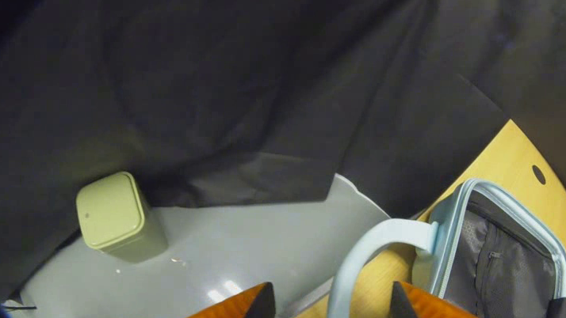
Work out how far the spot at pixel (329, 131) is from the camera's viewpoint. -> 0.725 metres
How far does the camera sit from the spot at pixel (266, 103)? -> 0.568 metres
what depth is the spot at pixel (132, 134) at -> 0.452 metres
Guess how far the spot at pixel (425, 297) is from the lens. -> 0.092 metres
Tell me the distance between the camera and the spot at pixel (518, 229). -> 0.171 metres
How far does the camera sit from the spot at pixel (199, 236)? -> 0.778 metres
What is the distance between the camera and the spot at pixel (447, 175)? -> 0.692 metres
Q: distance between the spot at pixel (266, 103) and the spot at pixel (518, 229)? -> 0.539 metres
